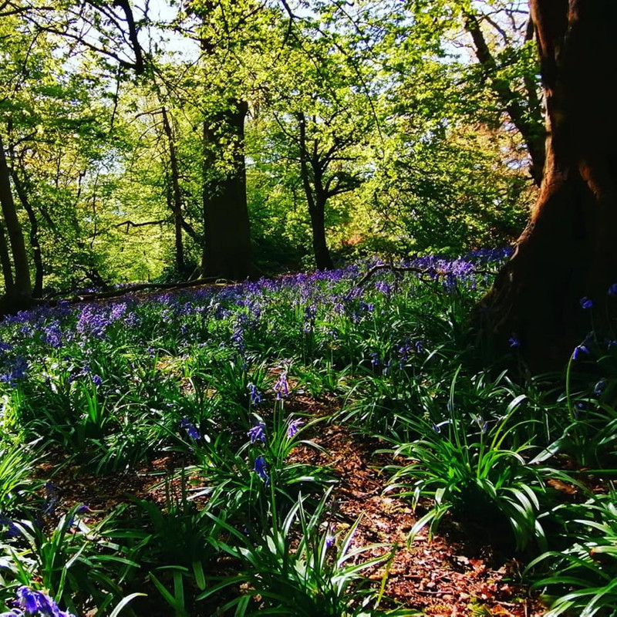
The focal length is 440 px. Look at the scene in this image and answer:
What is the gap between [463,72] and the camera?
915 cm

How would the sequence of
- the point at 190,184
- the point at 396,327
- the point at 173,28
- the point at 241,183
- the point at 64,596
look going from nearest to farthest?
1. the point at 64,596
2. the point at 396,327
3. the point at 173,28
4. the point at 241,183
5. the point at 190,184

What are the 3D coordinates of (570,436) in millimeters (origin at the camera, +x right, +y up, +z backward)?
(1411, -688, -2379)

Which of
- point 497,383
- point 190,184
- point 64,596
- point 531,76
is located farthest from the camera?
point 190,184

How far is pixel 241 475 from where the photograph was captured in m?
2.49

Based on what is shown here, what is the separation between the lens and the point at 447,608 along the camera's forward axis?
1723 millimetres

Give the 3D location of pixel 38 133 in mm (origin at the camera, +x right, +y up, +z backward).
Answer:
(-8688, 5655, -14227)

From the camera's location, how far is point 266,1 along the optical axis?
20.1 feet

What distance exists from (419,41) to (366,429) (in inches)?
268

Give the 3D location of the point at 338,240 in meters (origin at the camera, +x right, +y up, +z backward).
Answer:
(1.41, 3.24, -20.97)

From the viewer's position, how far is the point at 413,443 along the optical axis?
237 centimetres

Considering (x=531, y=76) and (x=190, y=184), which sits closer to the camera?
(x=531, y=76)

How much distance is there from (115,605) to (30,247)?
2089 cm

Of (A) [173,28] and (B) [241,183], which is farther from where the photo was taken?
(B) [241,183]

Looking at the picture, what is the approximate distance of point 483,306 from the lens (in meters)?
3.80

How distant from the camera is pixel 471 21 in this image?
8.34 metres

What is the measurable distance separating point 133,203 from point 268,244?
6.92m

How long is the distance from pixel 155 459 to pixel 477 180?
10182mm

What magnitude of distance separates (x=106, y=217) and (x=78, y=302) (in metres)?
12.0

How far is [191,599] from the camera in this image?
182cm

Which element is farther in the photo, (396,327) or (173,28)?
(173,28)

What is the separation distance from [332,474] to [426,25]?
7.44 meters

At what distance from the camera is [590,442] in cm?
227
